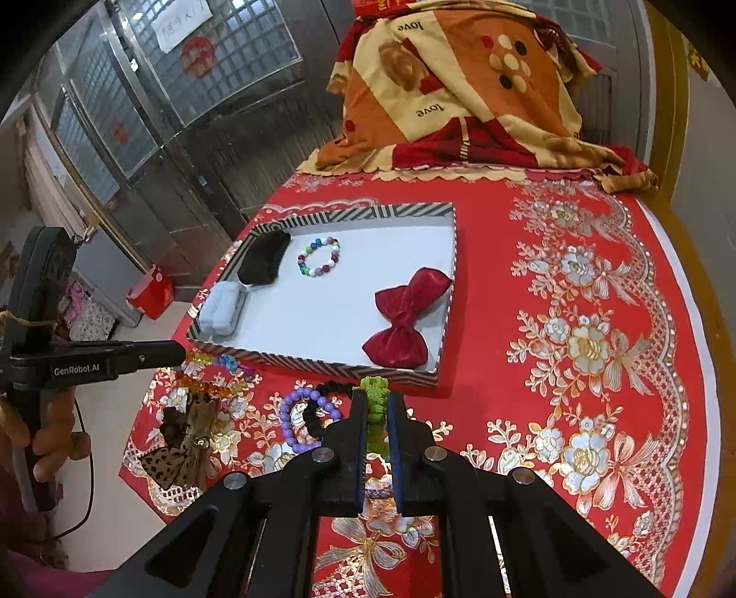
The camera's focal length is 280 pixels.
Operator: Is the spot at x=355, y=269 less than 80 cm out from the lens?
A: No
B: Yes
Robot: B
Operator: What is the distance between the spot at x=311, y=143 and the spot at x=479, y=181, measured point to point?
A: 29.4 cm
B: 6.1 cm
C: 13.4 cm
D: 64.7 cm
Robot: D
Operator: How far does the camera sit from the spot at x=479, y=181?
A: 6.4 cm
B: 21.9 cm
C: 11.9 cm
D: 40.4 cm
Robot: D
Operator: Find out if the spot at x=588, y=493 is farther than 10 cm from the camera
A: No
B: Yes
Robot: B
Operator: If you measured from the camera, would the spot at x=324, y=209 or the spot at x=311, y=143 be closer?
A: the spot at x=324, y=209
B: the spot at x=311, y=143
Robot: A
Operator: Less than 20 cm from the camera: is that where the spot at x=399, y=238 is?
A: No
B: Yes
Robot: A
